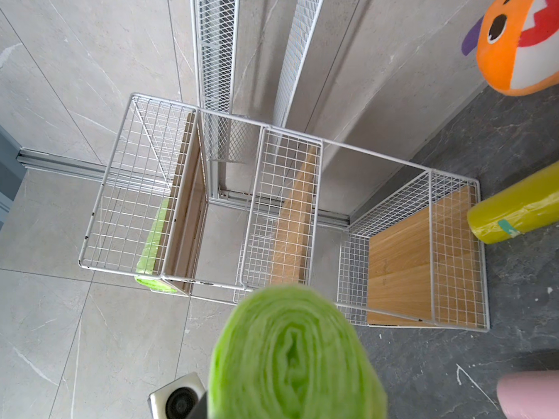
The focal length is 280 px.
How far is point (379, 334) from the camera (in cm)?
59.1
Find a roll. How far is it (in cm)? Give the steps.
Pixel: (294, 381)
Edges: (208, 387), (382, 387)
Size in pixels = 382 - 208 = 174 px
Physical size ≈ 4.3 cm
Depth = focal length · physical size / size in pixels = 280 · 4.3 / 174 = 6.9 cm
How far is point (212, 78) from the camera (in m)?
0.454
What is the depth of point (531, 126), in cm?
34.1
